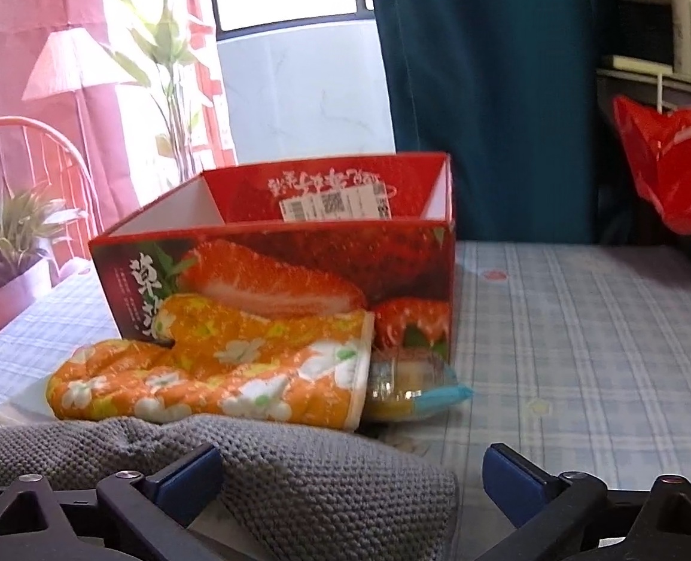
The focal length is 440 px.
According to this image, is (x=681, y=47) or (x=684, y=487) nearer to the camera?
(x=684, y=487)

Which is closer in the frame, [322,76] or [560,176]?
[560,176]

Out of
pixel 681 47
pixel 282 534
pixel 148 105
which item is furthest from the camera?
pixel 148 105

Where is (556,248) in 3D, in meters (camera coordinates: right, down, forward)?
(0.278, -0.049, 0.549)

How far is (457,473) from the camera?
0.835 feet

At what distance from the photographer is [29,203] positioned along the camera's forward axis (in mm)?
582

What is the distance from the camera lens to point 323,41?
1.91 metres

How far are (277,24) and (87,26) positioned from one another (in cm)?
150.8

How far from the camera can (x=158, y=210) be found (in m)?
0.45

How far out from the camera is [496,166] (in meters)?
0.57

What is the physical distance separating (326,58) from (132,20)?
1354 millimetres

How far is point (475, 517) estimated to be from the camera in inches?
8.68

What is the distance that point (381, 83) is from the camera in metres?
2.00

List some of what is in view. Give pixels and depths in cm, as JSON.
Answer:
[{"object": "dark teal curtain", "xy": [493, 76], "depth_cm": 50.7}, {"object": "counter", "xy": [613, 345], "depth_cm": 34.5}]

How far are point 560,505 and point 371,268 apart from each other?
0.24 metres

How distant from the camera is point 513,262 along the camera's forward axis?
51.2cm

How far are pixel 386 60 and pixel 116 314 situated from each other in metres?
0.44

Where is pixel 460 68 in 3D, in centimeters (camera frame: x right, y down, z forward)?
(14.4, -27.8, 52.0)
